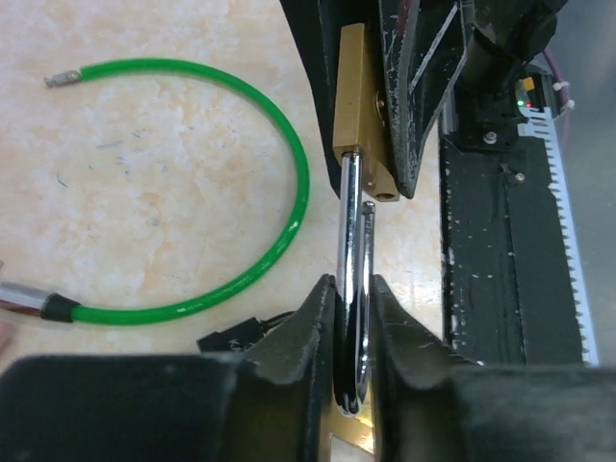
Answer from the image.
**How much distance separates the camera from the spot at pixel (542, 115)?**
Around 44.8 cm

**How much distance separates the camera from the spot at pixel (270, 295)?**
Around 36.3 cm

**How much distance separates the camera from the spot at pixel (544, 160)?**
Around 41.8 cm

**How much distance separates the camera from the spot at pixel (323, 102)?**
Around 14.7 cm

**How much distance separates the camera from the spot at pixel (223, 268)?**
Around 37.4 cm

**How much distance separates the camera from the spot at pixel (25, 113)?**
Around 44.7 cm

